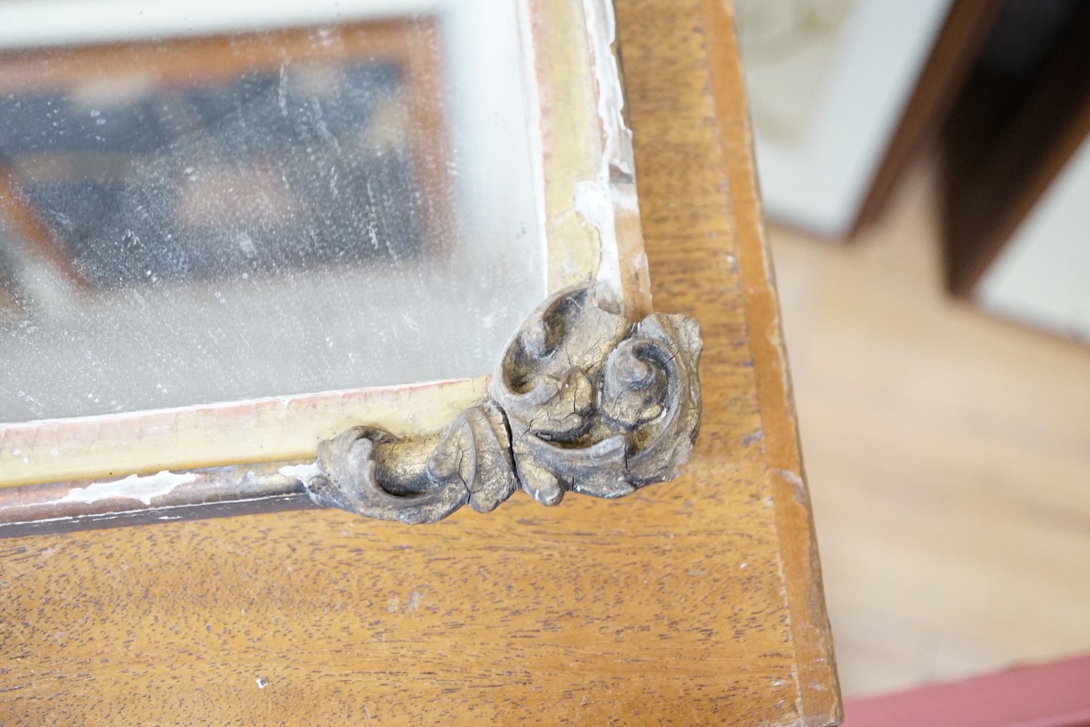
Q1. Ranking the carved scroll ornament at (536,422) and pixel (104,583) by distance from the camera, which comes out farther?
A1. Pixel (104,583).

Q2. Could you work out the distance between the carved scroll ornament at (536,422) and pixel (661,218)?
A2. 11.3 centimeters.

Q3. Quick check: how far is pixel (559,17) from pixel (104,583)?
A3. 23.6 centimeters.

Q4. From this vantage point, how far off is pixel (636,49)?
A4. 41.2 centimeters.

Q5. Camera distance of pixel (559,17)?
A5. 36.6 centimeters.

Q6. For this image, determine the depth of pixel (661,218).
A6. 39.5 centimeters.

